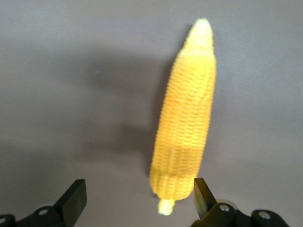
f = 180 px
Prompt: If I wanted my jaws lined up with the corn located at (186, 128), how far would I slide sideways? In centimetres, please. Round it. Number only. Positive means right.
Response: +4

Prompt: How much up-down offset separates the corn located at (186, 128) from the TCP's approach line in the tool frame? In centimetres, please. Round it. Number only. Positive means up.
Response: +5

Prompt: From where this photo was taken, how far away is the corn located at (186, 128)? In centimetres, please. Round it. Number only.
Response: 17

